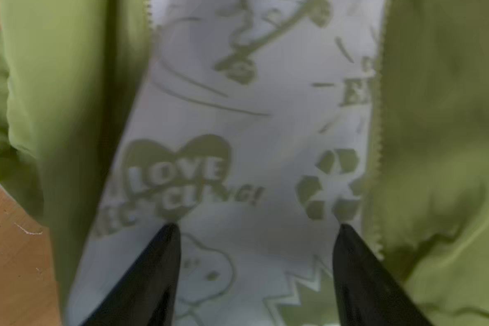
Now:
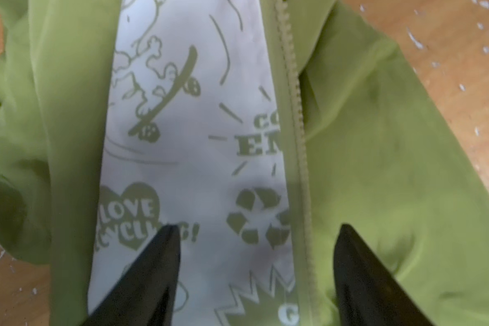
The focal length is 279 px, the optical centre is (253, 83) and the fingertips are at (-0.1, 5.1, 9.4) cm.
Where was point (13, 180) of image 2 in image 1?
[32, 150]
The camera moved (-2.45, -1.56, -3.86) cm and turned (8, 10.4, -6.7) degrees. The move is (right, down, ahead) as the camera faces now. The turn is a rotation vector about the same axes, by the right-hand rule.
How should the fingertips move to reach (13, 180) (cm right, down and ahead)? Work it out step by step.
In image 1: (32, 150)
Lens distortion: small
Without the rotation = (32, 150) rotated by (-8, -10.4, 6.7) degrees = (-90, 174)
Shift in x = -90 - 13 = -103 px
Pixels from centre = -90 - 253 = -343 px
Depth = (focal length * move right - pixels from centre * move ahead) / shift = (279 * (-2.45) - (-343) * (-3.86)) / (-103) = (-683.55 - 1323.98) / (-103) = -2007.53 / (-103) = 19.5 cm
Right of the camera ~ -16.9 cm
Down from the camera ~ 6.3 cm
From the fingertips = (right, down, depth) - fingertips = (-16.9, 6.3, 19.5) - (-0.1, 5.1, 9.4) = (-16.8, 1.2, 10.1) cm
Between the fingers? no
